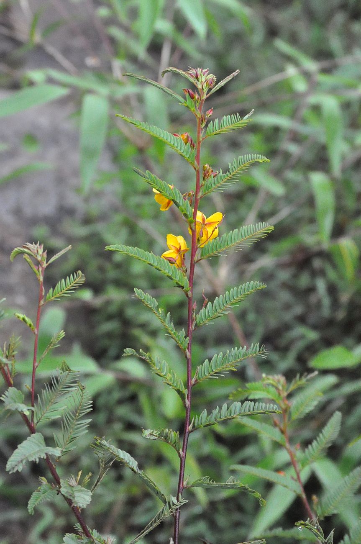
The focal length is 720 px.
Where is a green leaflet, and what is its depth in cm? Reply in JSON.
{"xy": [231, 413], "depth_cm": 39.5}
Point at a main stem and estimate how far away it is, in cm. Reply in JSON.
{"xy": [295, 465], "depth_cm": 47.9}
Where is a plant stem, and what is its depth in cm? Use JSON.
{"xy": [37, 335], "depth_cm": 40.0}
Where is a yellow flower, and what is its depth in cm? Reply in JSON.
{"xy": [206, 227], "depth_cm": 42.3}
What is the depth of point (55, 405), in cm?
40.7
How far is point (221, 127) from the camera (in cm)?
40.3
